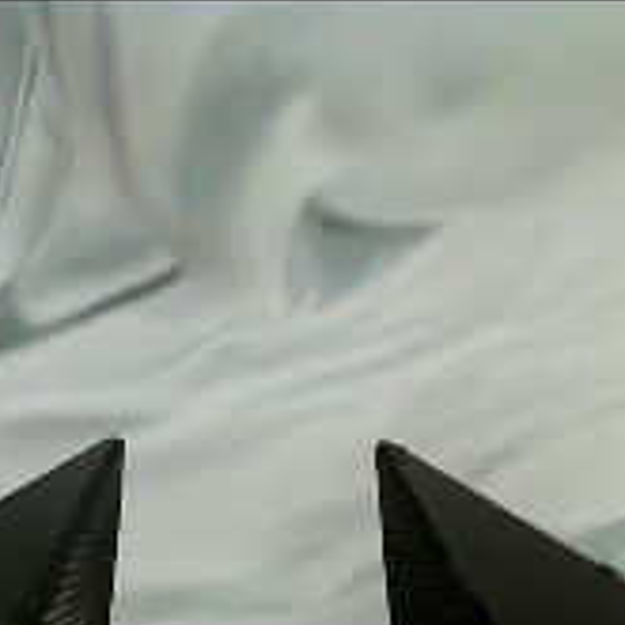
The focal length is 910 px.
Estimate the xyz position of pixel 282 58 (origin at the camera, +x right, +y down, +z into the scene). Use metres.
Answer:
(-0.006, -0.048, 0.174)

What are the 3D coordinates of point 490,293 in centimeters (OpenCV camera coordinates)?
(4.8, -0.5, 25.0)

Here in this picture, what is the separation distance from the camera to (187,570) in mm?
314

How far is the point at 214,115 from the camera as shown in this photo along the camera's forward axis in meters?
0.179

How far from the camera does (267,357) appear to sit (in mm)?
242

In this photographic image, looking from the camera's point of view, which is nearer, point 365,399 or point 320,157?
point 320,157

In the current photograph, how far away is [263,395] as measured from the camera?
0.834 ft

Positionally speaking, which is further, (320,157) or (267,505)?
(267,505)

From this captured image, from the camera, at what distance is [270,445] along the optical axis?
273 mm

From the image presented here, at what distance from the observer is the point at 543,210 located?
231 millimetres

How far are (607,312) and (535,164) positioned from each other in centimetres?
7.6

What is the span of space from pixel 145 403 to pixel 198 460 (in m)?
0.035

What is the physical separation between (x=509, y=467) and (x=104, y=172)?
205 millimetres

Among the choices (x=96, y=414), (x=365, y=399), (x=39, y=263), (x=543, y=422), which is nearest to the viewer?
(x=39, y=263)

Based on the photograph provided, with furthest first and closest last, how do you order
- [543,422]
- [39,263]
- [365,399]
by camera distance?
1. [543,422]
2. [365,399]
3. [39,263]

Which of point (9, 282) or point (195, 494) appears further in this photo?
point (195, 494)

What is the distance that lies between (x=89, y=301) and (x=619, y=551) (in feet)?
1.024

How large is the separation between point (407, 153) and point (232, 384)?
0.267 ft

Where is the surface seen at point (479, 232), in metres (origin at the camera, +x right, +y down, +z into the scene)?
(0.041, -0.020, 0.230)

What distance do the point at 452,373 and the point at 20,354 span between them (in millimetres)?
127

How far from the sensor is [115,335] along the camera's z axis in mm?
218

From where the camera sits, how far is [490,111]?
0.201 m

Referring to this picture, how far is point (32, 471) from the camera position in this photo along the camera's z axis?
0.807ft
